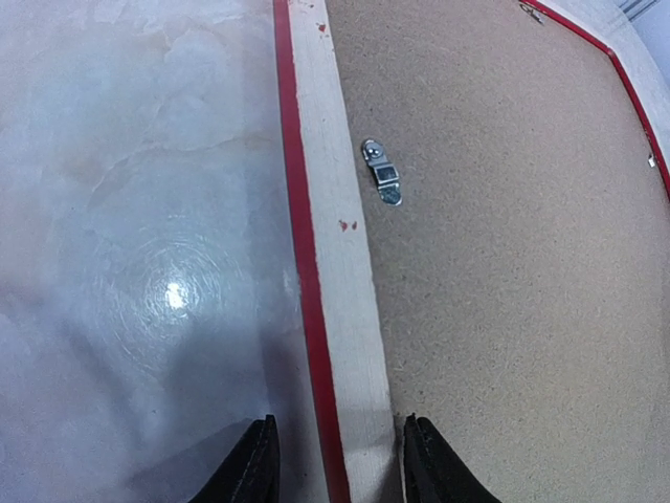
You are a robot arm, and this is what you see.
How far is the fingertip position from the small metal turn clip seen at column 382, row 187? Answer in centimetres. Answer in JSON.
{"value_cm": 7.7}
